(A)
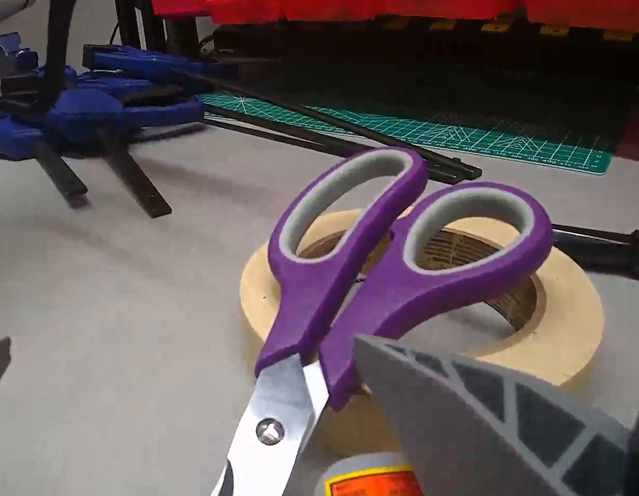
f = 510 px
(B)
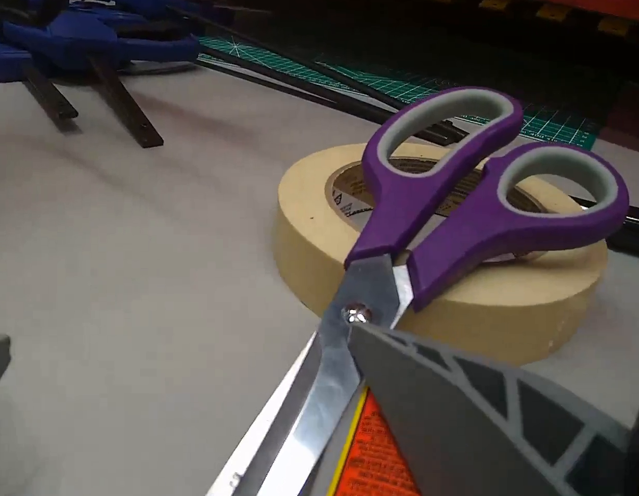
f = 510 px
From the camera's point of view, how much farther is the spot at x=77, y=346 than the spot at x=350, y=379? 0.021 metres.
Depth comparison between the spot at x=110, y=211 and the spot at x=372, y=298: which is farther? The spot at x=110, y=211.
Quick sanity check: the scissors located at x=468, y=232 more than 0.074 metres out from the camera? Yes.
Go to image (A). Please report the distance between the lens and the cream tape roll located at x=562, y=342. 0.151 metres.
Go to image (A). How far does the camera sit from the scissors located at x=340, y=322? 0.140 metres.
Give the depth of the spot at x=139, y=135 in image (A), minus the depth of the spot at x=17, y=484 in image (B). 0.327 metres.
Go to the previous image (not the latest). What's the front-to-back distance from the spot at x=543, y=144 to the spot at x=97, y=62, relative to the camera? 0.147 metres.
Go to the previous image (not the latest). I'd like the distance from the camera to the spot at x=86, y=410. 0.155 metres.
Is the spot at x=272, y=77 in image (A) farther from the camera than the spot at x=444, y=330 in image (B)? Yes.
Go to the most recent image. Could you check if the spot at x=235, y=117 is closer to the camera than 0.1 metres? No.
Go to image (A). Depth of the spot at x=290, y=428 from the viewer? 0.126 metres.
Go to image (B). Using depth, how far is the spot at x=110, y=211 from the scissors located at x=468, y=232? 0.144 metres.
